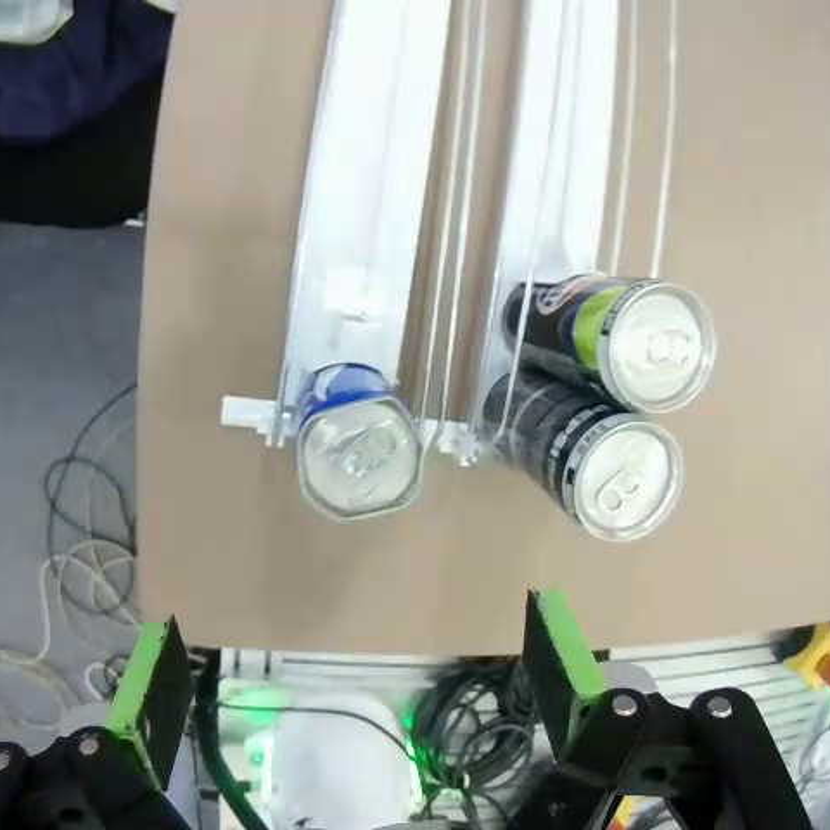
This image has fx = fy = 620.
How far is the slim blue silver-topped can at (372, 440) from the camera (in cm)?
23.7
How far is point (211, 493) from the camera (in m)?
0.390
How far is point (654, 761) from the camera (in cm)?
8.7
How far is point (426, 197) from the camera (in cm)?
35.0
